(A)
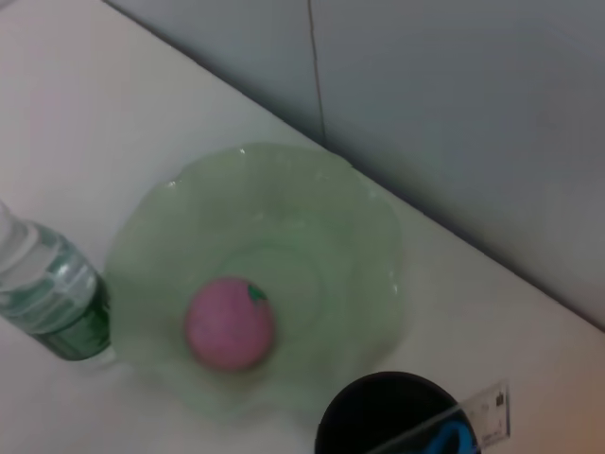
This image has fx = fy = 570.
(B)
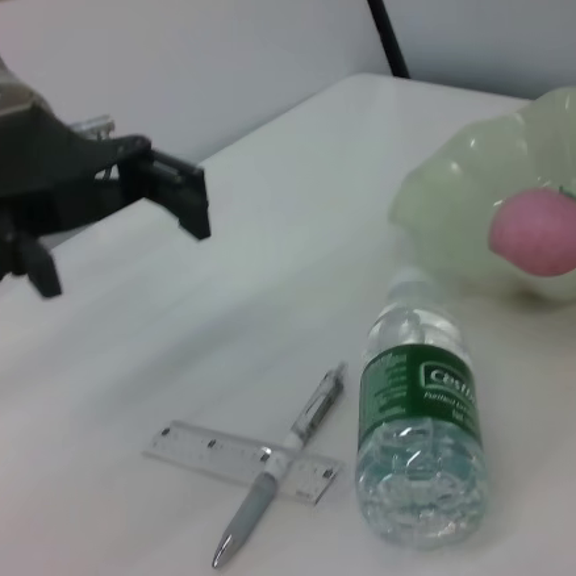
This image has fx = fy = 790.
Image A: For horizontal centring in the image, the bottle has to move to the right.
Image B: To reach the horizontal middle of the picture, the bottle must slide left.
